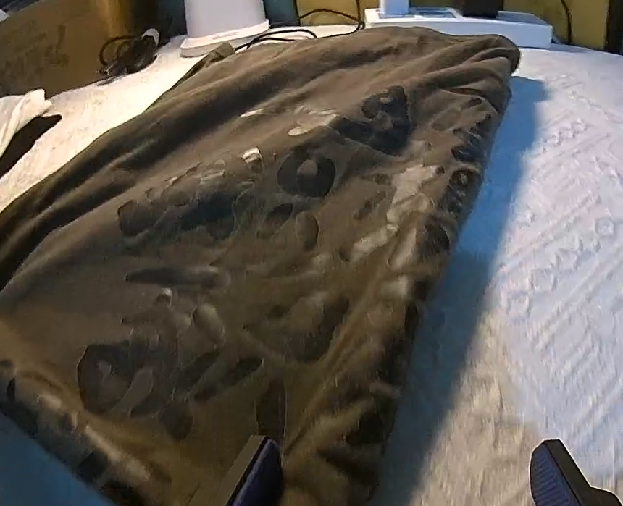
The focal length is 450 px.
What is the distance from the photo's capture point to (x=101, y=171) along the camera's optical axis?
8.55 inches

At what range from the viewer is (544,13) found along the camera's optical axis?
0.397 metres

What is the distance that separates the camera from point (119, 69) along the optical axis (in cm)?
45.9

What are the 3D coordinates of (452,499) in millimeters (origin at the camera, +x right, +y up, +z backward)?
(38, -70, -108)

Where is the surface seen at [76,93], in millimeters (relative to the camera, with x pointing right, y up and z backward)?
(-296, 205, -472)

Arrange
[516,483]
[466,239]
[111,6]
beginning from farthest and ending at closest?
[111,6], [466,239], [516,483]

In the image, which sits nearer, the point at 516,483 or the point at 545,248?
the point at 516,483

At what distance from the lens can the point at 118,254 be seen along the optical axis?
0.583 ft

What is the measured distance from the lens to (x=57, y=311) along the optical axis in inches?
6.35

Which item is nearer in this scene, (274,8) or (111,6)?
(111,6)

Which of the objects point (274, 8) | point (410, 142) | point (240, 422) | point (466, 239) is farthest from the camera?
point (274, 8)

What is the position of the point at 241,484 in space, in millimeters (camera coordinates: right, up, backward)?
(-18, -51, -90)

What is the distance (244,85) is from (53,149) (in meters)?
0.228

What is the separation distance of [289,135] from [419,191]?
6.9 centimetres

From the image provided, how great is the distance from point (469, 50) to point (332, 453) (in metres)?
0.283

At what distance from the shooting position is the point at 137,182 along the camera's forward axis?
212 mm

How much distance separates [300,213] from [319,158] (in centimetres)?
2.9

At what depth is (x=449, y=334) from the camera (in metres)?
0.149

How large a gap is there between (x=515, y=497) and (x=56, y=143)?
1.467 ft

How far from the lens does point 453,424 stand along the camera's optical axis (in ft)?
0.411

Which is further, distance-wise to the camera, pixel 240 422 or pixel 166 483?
pixel 240 422

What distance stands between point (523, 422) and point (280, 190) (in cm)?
13.1

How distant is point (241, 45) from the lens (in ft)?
1.520
